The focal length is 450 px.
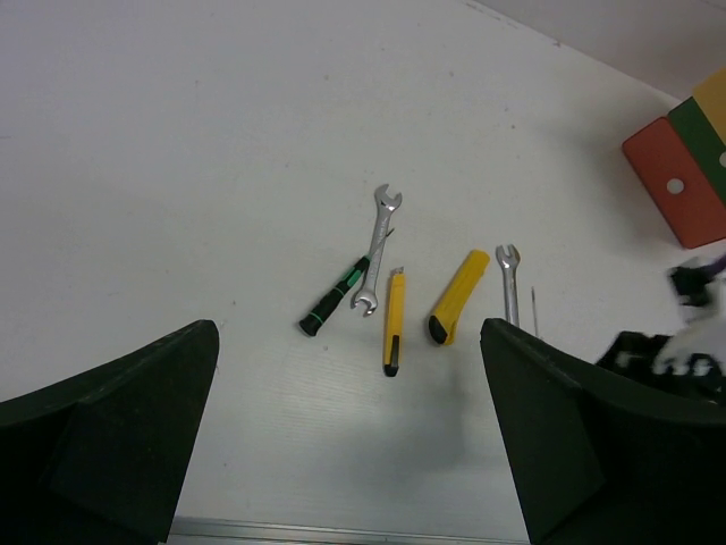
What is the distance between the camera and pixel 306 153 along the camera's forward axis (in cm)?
45.3

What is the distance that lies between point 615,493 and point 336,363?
338 mm

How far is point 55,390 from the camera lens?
0.09m

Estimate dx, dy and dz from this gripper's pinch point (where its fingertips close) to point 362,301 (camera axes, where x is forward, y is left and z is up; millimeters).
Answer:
(277, -3, -5)

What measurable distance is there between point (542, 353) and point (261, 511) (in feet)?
1.03

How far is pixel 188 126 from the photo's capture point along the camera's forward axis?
16.40 inches

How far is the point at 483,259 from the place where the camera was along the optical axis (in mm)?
488

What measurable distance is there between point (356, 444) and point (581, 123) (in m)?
0.54

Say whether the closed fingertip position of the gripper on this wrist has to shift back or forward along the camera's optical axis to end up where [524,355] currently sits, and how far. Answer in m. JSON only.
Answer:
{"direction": "back", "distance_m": 0.039}

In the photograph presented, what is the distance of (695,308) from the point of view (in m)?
0.25

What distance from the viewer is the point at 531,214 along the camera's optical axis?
1.776 ft

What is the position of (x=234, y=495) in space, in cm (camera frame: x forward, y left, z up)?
(34.2, 10.2, -16.8)

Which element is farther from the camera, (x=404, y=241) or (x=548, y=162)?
(x=548, y=162)

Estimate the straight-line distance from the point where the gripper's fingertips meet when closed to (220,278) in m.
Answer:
0.27

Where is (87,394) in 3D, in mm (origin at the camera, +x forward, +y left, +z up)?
(85, 54, -22)

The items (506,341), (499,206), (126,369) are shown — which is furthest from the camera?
(499,206)

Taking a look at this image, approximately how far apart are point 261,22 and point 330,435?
1.432 ft

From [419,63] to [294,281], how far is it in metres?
0.33

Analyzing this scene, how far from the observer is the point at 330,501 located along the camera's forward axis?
0.36 m

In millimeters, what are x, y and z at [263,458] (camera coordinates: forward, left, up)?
(357, 83, -145)

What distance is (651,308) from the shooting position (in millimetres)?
567

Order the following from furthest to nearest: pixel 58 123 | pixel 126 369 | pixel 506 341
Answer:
pixel 58 123, pixel 506 341, pixel 126 369

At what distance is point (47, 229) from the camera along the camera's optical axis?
349 millimetres

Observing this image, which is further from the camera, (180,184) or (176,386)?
(180,184)

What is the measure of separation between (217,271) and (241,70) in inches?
8.63

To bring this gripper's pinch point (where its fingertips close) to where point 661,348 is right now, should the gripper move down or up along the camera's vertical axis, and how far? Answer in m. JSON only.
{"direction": "down", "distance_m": 0.027}

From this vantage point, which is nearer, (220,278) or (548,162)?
(220,278)
